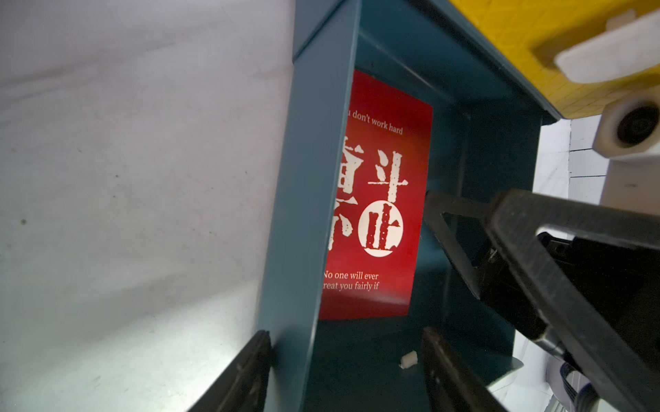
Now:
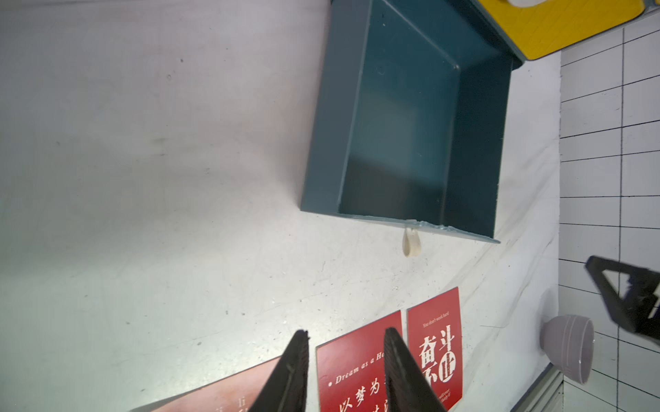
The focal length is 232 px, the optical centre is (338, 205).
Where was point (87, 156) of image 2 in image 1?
out of view
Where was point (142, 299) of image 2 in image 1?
out of view
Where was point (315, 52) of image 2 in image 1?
[274, 138]
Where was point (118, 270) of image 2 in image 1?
out of view
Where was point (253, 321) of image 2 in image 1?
out of view
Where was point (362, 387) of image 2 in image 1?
out of view
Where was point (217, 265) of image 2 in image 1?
out of view
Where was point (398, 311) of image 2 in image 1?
out of view
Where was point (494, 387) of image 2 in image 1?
out of view
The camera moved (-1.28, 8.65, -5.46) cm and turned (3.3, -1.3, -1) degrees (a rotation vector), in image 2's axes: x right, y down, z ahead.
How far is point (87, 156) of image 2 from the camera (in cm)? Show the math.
In image 1: out of view, so can't triangulate
Depth ≈ 11.4 cm
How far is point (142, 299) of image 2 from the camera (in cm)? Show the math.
In image 1: out of view, so can't triangulate
Depth ≈ 12.7 cm
